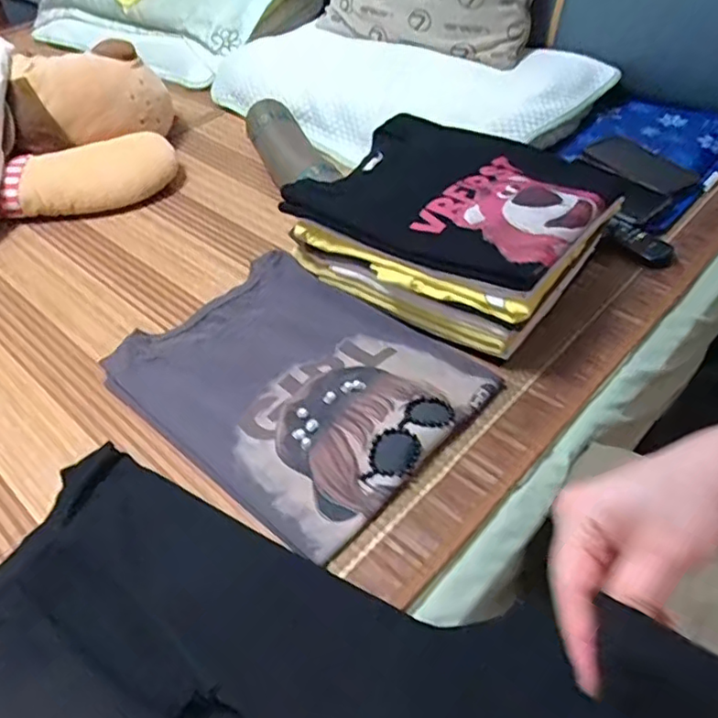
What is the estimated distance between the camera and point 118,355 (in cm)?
69.8

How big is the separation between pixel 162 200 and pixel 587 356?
2.391ft

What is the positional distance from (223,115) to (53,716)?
1074mm

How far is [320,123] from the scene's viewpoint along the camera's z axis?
3.648ft

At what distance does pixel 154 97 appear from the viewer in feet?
3.522

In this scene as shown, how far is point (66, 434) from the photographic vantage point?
651 mm

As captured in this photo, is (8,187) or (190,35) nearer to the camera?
(8,187)

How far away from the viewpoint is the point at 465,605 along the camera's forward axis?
502 millimetres

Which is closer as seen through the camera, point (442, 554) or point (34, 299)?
point (442, 554)

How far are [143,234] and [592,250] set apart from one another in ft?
2.163

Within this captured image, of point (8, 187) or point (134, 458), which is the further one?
point (8, 187)

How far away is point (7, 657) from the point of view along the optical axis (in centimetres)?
46.8

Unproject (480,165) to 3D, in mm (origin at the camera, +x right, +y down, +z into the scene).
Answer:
(153, -244, 763)

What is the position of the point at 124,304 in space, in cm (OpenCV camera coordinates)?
(-31.4, -7.3, 81.0)

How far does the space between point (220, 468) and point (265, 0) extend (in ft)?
3.798

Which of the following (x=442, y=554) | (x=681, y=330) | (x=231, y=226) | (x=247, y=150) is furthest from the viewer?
(x=247, y=150)

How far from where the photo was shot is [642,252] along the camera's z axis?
80.6 cm

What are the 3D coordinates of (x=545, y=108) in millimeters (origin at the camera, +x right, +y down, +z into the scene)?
(298, -400, 968)

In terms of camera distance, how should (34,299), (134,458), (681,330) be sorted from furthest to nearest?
(34,299) → (681,330) → (134,458)

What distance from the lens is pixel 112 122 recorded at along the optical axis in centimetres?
103.8

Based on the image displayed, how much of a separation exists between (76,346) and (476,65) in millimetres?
861

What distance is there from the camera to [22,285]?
0.857m

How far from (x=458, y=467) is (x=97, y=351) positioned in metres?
0.457
